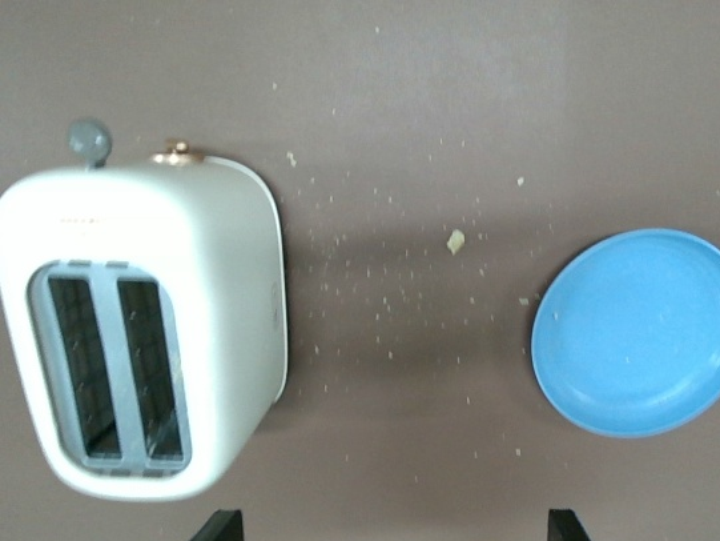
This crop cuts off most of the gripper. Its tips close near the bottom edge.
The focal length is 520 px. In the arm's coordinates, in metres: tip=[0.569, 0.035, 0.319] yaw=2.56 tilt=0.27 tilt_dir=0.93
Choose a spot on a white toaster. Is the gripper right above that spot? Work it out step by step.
White toaster: pixel (143, 269)
Going straight down, the gripper lands at: (423, 267)
Gap right in the image: about -0.162 m
Gap up in the image: about 0.043 m
Image right, in the arm's axes = (cos(yaw), sin(yaw)) = (cos(2.56), sin(2.56)) = (-0.836, 0.549)
Image up, in the arm's axes = (-sin(yaw), cos(yaw)) = (-0.549, -0.836)
Move = gap right * image right + gap up * image up = -0.162 * (-0.836, 0.549) + 0.043 * (-0.549, -0.836) = (0.112, -0.125) m
Target = tip + move = (0.569, 0.035) + (0.112, -0.125) = (0.681, -0.090) m
Length of the move = sqrt(0.112^2 + (-0.125)^2) = 0.168 m
Lined up (within 0.02 m)? 0.168 >= 0.02, so no
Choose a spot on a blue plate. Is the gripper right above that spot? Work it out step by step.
Blue plate: pixel (643, 327)
Going straight down, the gripper lands at: (423, 267)
Gap right in the image: about 0.204 m
Gap up in the image: about -0.060 m
Image right, in the arm's axes = (cos(yaw), sin(yaw)) = (cos(2.56), sin(2.56)) = (-0.836, 0.549)
Image up, in the arm's axes = (-sin(yaw), cos(yaw)) = (-0.549, -0.836)
Move = gap right * image right + gap up * image up = 0.204 * (-0.836, 0.549) + (-0.060) * (-0.549, -0.836) = (-0.138, 0.162) m
Target = tip + move = (0.569, 0.035) + (-0.138, 0.162) = (0.431, 0.197) m
Length of the move = sqrt((-0.138)^2 + 0.162^2) = 0.213 m
Lined up (within 0.02 m)? 0.213 >= 0.02, so no
